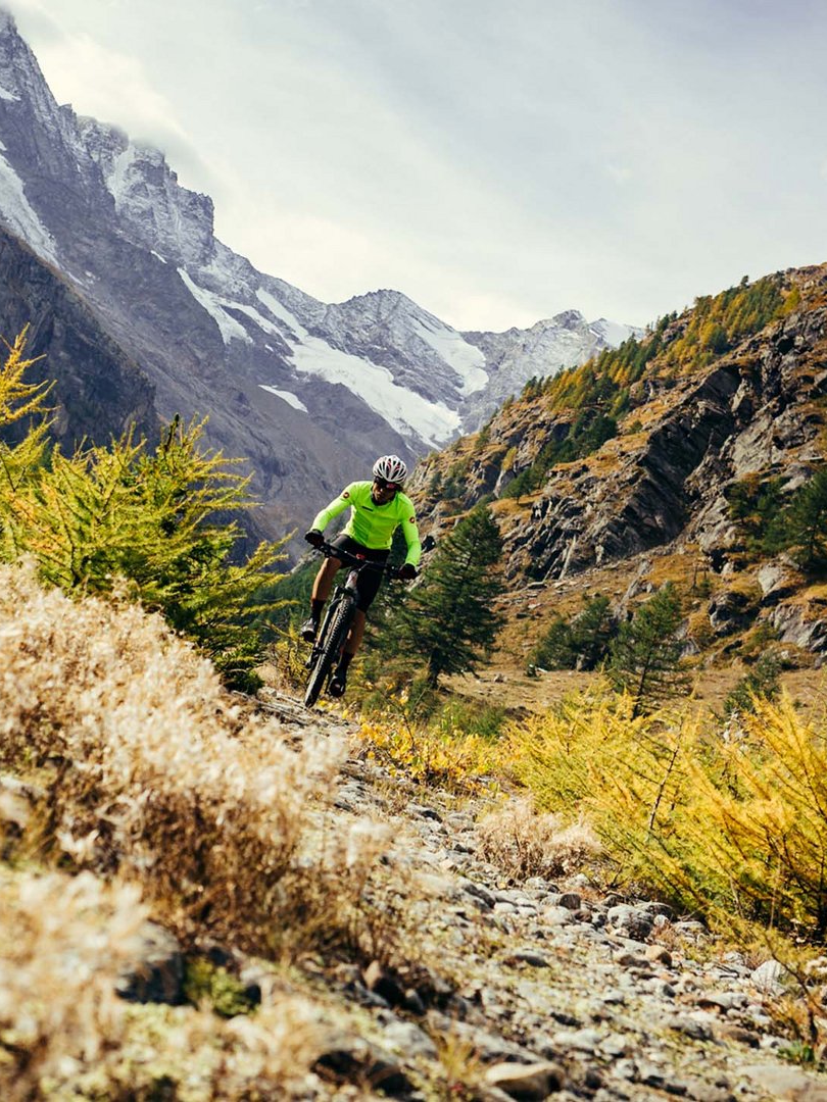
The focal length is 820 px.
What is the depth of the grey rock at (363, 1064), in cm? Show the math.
Edge pixels: (316, 1057), (413, 1086)
Actual span ≈ 33.1 cm
Span in the image = √((413 - 316)² + (1086 - 1057)²) = 101 px
Depth = focal length · actual span / span in the image = 820 · 33.1 / 101 = 268.7 cm
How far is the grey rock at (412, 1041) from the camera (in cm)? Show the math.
Edge pixels: (383, 1026), (437, 1053)
Actual span ≈ 22.2 cm
Span in the image = √((437 - 383)² + (1053 - 1026)²) = 60 px
Depth = focal length · actual span / span in the image = 820 · 22.2 / 60 = 303.4 cm
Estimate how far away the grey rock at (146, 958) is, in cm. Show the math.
Edge pixels: (149, 921), (149, 1003)
Actual span ≈ 27.6 cm
Span in the image = 1003 - 921 = 82 px
Depth = focal length · actual span / span in the image = 820 · 27.6 / 82 = 276.0 cm
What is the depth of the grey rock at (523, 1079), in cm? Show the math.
Edge pixels: (483, 1082), (561, 1082)
Actual span ≈ 28.3 cm
Span in the image = 561 - 483 = 78 px
Depth = focal length · actual span / span in the image = 820 · 28.3 / 78 = 297.5 cm
